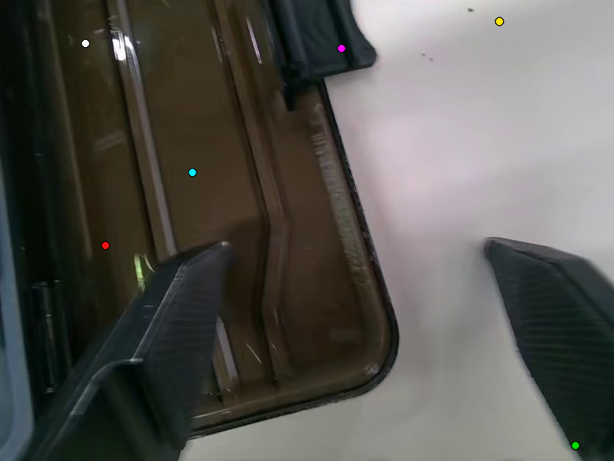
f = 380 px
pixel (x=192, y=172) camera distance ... 11 cm.
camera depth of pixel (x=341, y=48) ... 11 cm.
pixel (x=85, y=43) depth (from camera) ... 11 cm.
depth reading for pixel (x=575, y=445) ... 7 cm.
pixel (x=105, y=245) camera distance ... 10 cm.
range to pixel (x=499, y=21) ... 11 cm.
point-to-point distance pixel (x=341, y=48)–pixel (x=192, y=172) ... 5 cm.
